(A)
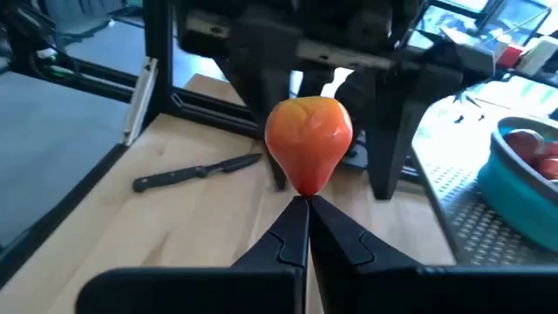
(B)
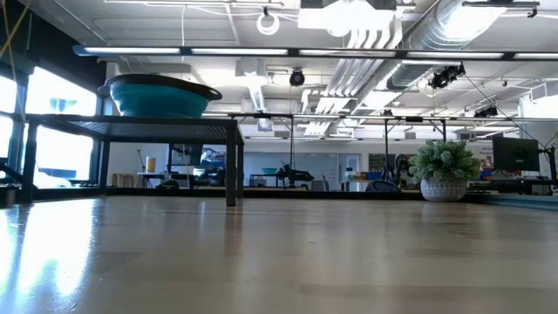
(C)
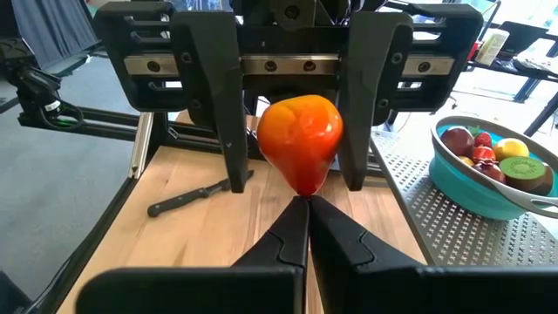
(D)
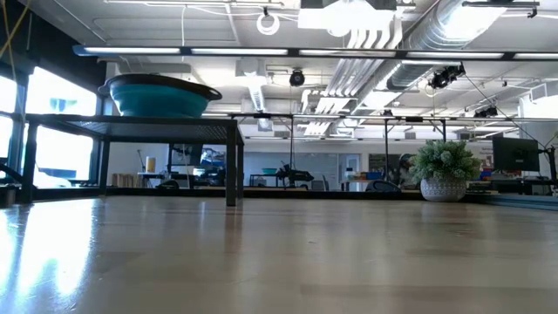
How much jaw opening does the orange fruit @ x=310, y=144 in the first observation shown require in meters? 0.030
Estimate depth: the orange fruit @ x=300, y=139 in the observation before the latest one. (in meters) 0.094
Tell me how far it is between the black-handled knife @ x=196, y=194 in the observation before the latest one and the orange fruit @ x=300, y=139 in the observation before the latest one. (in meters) 0.460
